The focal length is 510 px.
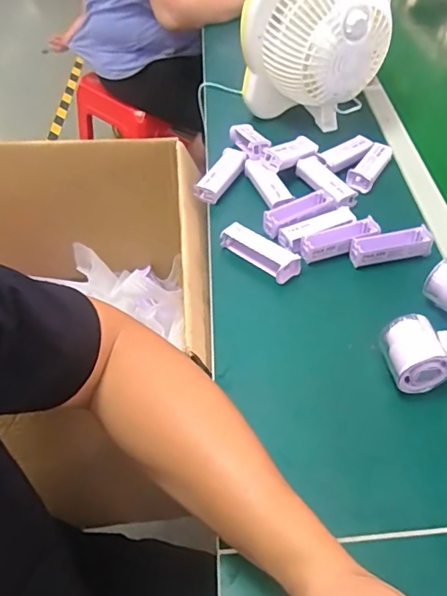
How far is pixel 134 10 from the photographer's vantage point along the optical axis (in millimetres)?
1292

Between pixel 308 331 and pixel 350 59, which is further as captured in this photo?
pixel 350 59

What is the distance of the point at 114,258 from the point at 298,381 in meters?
0.478

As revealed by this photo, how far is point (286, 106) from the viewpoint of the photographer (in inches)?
33.04

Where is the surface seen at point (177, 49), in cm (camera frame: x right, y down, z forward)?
(-11.9, -65.7, 134.6)

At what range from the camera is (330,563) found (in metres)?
0.308

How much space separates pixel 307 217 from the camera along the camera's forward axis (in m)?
0.659

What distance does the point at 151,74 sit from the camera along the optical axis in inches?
55.68

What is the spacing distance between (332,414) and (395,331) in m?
0.104

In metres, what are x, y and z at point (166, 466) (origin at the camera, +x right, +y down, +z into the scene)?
(-0.040, 0.121, 0.374)

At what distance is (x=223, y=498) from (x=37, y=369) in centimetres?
15.4

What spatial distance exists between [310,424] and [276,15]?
0.590m

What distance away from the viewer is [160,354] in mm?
404

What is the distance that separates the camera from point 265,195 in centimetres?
70.4

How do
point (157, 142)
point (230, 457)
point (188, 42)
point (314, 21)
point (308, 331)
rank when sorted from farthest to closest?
point (188, 42)
point (157, 142)
point (314, 21)
point (308, 331)
point (230, 457)

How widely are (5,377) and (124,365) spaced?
0.267ft

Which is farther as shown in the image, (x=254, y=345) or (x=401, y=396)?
(x=254, y=345)

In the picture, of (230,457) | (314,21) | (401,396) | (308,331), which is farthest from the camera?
(314,21)

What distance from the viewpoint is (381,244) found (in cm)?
60.7

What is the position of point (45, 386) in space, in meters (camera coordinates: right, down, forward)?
(-0.124, 0.062, 0.371)

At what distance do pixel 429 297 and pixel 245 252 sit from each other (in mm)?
228

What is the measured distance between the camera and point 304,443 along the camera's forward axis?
0.483 metres

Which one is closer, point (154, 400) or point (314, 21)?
point (154, 400)
